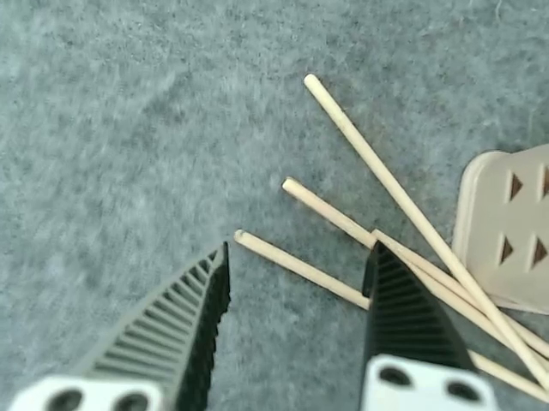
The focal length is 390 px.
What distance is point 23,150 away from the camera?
0.168 m

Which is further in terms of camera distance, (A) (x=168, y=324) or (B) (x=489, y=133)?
(B) (x=489, y=133)

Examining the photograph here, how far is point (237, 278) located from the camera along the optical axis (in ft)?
0.554

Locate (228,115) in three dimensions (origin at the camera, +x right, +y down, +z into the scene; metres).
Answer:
(-0.020, -0.042, 0.174)

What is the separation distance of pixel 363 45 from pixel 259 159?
7.4cm

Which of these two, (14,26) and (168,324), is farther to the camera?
(14,26)

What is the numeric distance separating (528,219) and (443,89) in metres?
0.073

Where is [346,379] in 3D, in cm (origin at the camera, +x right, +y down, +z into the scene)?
(3.2, 7.5, 16.9)

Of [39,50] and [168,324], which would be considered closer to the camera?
[168,324]

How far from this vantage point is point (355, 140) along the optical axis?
6.88 inches

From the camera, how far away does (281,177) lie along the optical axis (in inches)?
6.85

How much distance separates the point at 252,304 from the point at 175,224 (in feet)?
0.159

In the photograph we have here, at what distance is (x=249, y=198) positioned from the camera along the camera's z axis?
172 mm

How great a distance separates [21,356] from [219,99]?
137 mm

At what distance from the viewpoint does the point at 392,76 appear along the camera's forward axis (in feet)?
0.602

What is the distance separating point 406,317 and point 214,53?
14.0cm

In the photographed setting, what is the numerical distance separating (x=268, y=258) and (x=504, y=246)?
98 millimetres

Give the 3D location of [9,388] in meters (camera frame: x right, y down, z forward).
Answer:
(-0.110, 0.075, 0.159)

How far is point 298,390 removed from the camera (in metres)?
0.167

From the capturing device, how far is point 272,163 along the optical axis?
17.4cm

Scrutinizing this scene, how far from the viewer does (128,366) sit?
8.1 centimetres
